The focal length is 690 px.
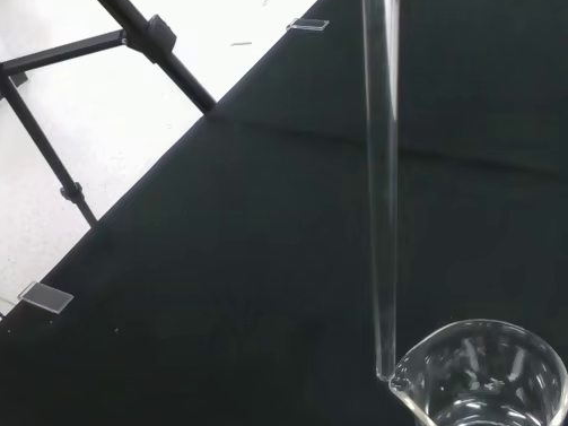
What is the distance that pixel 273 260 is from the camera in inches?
20.30

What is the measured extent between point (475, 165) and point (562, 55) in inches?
6.70

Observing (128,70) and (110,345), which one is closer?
(110,345)

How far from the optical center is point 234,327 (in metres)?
0.476

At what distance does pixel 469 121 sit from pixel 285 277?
22.0cm

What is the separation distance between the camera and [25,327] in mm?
519

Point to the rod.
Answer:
(382,170)

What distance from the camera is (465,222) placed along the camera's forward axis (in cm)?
50.4

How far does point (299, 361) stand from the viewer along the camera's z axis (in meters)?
0.444

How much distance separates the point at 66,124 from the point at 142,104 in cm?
23.1

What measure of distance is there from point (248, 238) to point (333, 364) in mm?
139

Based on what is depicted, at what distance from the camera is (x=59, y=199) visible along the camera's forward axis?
1.784 m

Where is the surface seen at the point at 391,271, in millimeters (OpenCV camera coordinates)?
(74, 41, 479)

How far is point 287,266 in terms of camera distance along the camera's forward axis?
509mm

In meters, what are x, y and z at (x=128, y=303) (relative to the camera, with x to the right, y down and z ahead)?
(-0.116, 0.067, 0.514)

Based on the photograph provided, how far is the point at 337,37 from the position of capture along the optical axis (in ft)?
2.458

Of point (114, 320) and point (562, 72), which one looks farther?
point (562, 72)

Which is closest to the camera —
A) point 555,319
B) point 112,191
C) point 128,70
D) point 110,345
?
point 555,319

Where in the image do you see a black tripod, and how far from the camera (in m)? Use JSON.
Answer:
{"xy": [68, 54], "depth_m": 0.647}
